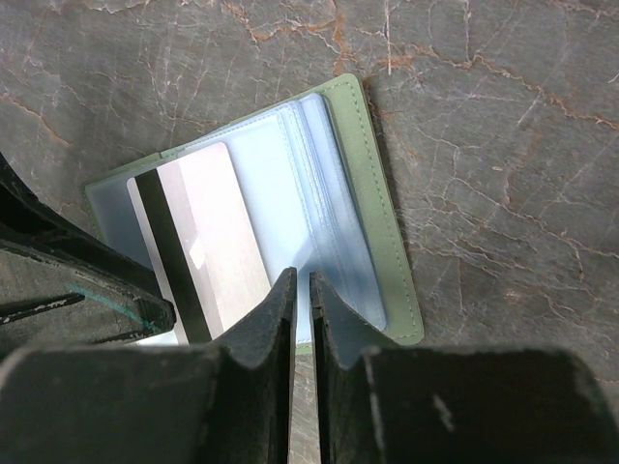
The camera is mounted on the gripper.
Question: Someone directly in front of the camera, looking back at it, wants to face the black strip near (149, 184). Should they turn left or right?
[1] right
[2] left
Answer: [1]

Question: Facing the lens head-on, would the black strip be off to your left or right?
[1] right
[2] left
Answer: [1]

